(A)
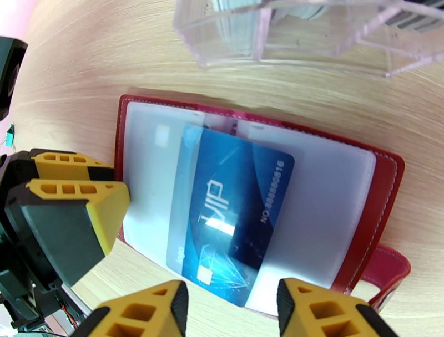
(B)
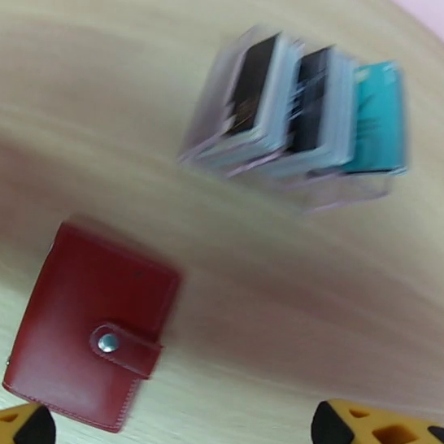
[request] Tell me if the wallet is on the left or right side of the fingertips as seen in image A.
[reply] right
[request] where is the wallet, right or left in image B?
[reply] left
